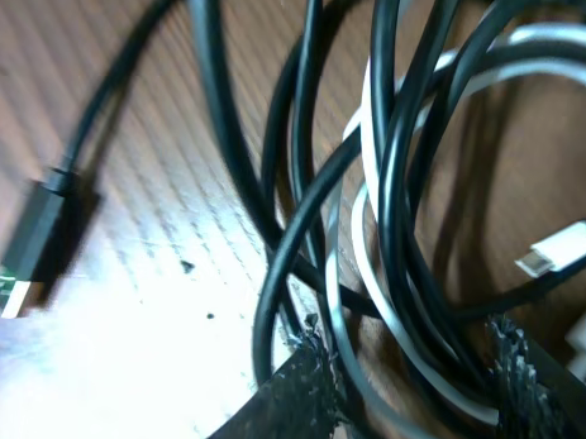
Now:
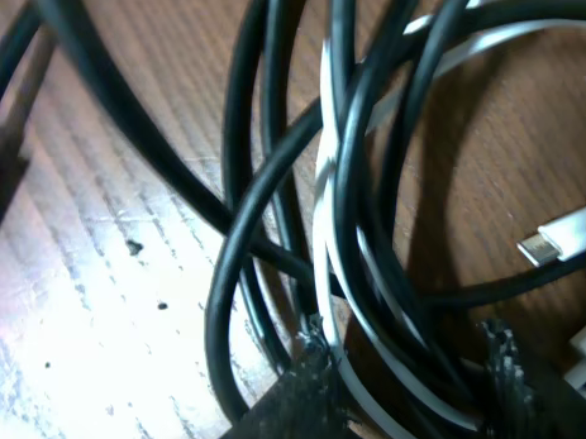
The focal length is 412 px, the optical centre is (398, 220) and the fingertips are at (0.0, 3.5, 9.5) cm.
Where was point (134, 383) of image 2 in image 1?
[183, 381]
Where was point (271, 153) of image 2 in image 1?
[304, 189]
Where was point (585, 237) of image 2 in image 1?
[573, 250]
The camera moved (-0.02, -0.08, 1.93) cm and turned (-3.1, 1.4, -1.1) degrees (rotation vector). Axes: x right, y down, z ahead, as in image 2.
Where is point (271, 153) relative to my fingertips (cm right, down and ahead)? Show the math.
Match in image 1: (304, 189)
Lens distortion: small
Corrected for the turn = (304, 189) rotated by (3.1, -1.4, 1.1) degrees = (294, 164)
Parallax in x = 294 − 271 = 23 px
Pixels from centre = 294 − 398 = -104 px
Depth = (focal length × move right − pixels from centre × move ahead) / parallax = (412 × (-0.02) − (-104) × 1.93) / 23 = (-8.24 − (-200.72)) / 23 = 192.48 / 23 = 8.4 cm
Right of the camera = (x − centre x) × depth / focal length = (271 − 398) × 8.4 / 412 = -2.6 cm
Down from the camera = (y − centre y) × depth / focal length = (153 − 220) × 8.4 / 412 = -1.4 cm
Offset = (right, down, depth) − fingertips = (-2.6, -1.4, 8.4) − (0.0, 3.5, 9.5) = (-2.6, -4.9, -1.1) cm
Between the fingers? no
